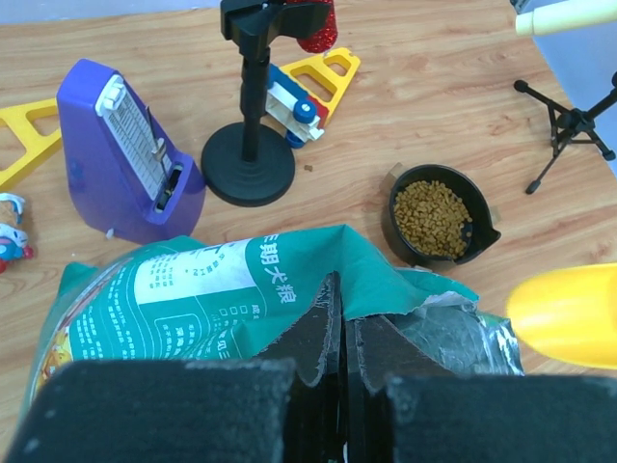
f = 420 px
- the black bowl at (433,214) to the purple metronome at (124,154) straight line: 0.323 m
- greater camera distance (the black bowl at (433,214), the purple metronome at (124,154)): the black bowl
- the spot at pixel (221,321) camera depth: 0.173 m
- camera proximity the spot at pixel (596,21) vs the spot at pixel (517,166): the spot at pixel (596,21)
